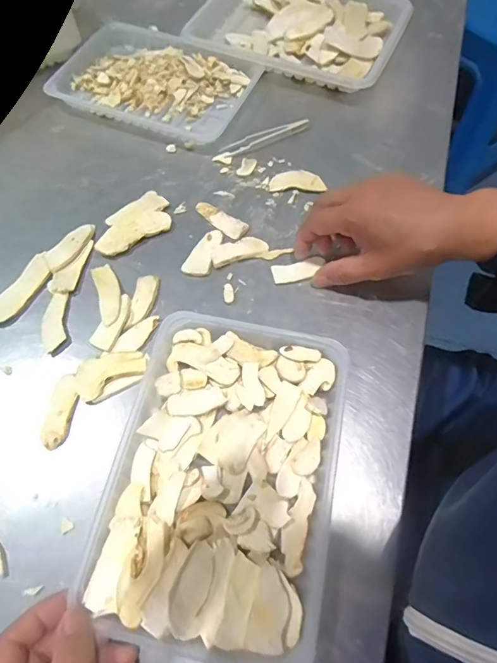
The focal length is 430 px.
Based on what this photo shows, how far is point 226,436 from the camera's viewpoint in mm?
333

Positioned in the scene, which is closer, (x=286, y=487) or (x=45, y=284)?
(x=286, y=487)

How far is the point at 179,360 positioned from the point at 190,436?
6.5 cm

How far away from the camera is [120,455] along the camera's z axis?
32.6 centimetres

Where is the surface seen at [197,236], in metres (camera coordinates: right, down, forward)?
(-0.052, -0.096, 0.435)

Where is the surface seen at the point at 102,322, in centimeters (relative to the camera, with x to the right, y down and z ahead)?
(-13.3, -0.8, 38.8)

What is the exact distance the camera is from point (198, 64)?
534 millimetres

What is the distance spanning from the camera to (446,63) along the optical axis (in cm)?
55.7

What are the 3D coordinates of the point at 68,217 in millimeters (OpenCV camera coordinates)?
(-188, -119, 446)

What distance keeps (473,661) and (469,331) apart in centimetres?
40.9

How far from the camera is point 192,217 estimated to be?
17.54 inches

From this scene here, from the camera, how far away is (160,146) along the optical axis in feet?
1.639

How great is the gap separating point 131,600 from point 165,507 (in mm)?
59

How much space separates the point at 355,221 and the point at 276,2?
432 millimetres

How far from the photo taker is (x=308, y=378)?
0.355 metres

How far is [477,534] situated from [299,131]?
44.2 centimetres

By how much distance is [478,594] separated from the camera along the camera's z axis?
0.649ft

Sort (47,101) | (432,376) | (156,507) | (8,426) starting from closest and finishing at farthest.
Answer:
(156,507)
(8,426)
(432,376)
(47,101)

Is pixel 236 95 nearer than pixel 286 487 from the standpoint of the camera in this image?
No

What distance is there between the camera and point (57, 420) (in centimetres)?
35.0

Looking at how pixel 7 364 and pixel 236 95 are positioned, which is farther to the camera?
pixel 236 95

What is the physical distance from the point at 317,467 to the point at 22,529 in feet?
0.737

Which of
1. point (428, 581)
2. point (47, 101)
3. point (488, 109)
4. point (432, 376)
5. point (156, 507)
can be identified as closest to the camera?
point (428, 581)
